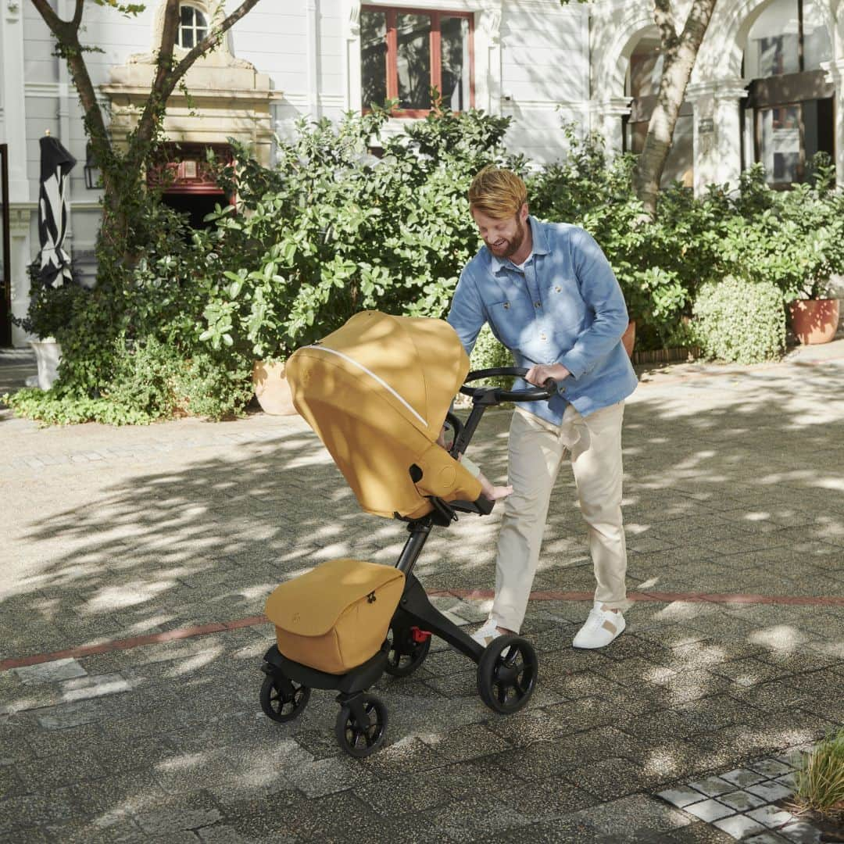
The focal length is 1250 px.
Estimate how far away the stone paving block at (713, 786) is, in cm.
371.9
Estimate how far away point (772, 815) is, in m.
3.492
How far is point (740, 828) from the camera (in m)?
3.445
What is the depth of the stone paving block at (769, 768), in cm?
383.2
